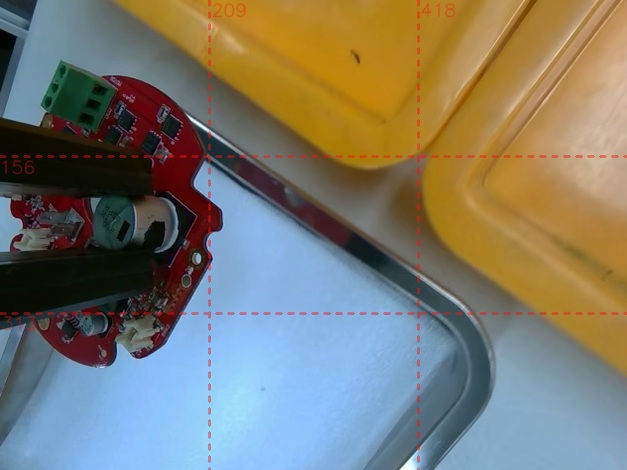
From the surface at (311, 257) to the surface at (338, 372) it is 2.6 in.
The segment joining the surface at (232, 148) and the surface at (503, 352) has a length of 6.6 in.
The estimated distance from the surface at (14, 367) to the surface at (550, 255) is 13.7 in.
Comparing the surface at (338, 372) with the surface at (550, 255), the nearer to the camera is the surface at (550, 255).
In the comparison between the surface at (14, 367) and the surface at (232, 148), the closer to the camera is the surface at (232, 148).
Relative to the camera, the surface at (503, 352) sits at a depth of 7.4 in.
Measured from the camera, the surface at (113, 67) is 10.0 in away.
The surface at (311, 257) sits 8.4 in from the camera.
